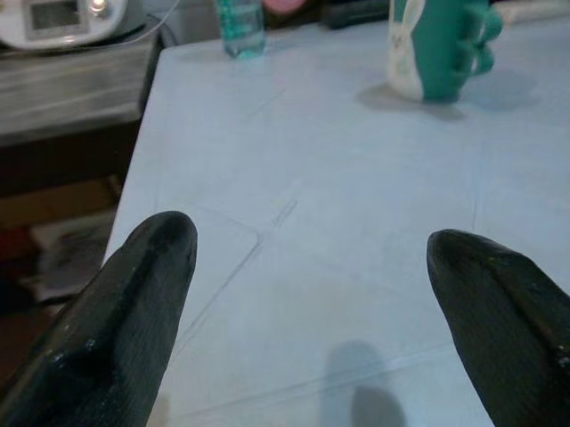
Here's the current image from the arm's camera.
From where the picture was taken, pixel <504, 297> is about seven centimetres away.
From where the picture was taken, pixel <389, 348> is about fourteen centimetres away.
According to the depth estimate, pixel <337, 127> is thirty-one centimetres from the camera.
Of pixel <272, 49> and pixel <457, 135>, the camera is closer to pixel <457, 135>.
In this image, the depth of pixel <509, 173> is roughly twenty-three centimetres.
